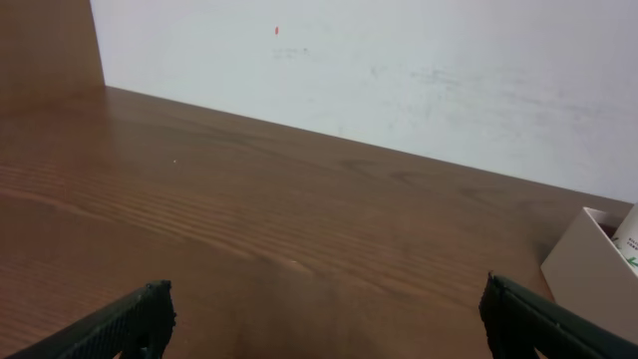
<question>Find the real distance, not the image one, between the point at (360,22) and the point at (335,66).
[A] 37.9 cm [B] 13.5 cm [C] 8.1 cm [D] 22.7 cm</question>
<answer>[C]</answer>
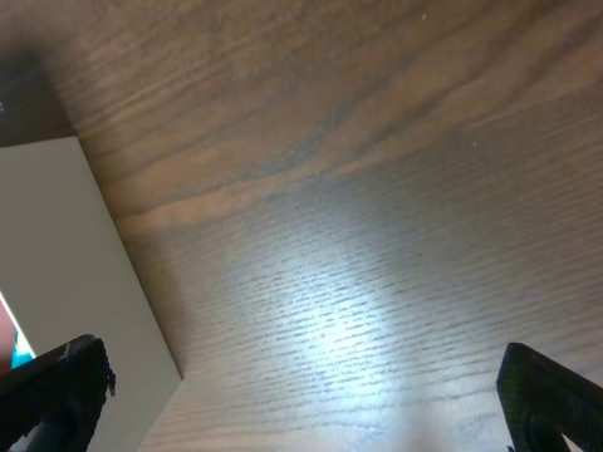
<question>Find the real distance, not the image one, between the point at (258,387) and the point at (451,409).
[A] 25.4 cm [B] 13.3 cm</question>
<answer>[B]</answer>
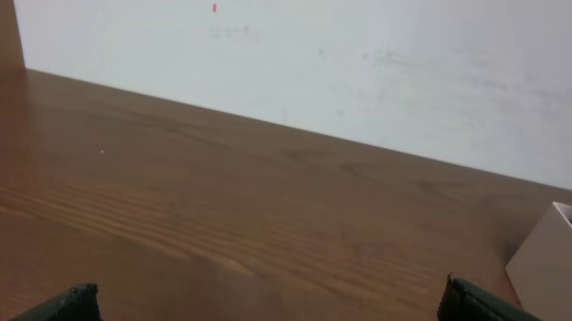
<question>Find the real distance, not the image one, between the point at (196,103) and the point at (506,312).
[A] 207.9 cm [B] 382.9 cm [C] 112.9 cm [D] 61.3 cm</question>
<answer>[D]</answer>
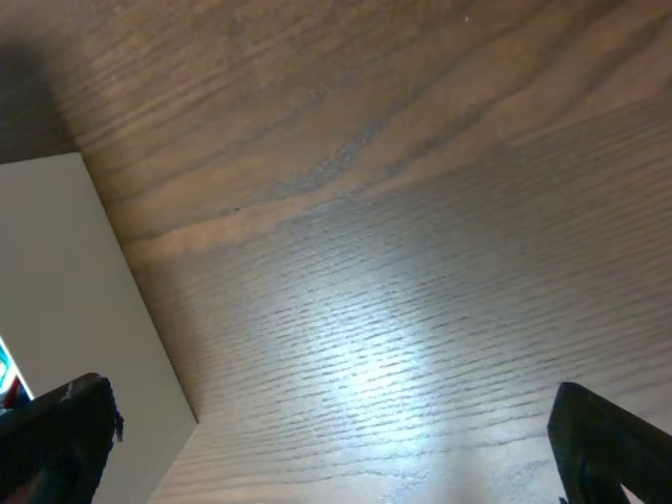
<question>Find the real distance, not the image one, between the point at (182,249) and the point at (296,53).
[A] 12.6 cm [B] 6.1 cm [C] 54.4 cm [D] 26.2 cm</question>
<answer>[A]</answer>
